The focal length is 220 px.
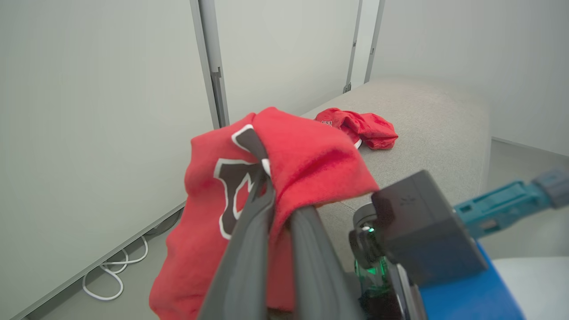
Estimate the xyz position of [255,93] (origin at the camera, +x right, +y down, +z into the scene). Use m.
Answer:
(-0.116, -0.241, 0.884)

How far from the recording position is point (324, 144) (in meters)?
0.087

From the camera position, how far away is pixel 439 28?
3.549ft

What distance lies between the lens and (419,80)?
3.698 ft

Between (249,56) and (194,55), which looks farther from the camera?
(249,56)

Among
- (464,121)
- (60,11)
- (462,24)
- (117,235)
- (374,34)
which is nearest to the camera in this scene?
(60,11)

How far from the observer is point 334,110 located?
1.697 feet

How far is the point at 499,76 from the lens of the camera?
1.045m

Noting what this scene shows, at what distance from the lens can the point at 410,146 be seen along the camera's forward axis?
0.541m

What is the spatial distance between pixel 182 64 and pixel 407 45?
1193mm

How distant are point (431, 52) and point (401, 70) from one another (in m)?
0.175

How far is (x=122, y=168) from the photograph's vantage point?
1.898 ft

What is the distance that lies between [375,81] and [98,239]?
1292 mm

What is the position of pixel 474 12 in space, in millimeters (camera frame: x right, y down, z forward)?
(899, -661, 976)

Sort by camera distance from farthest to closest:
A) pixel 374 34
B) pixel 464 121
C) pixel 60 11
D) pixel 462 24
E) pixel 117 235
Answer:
pixel 374 34, pixel 462 24, pixel 464 121, pixel 117 235, pixel 60 11

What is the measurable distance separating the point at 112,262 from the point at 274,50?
3.078ft

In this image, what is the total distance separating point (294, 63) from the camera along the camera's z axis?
99.5 cm

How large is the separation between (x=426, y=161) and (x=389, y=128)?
0.396ft

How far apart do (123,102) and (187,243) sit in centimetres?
56.2

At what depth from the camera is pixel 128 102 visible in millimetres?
539

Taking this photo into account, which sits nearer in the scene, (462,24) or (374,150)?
(374,150)

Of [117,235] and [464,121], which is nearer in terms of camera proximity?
[117,235]

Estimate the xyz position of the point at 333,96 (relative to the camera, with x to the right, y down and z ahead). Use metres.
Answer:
(0.324, -0.365, 1.426)
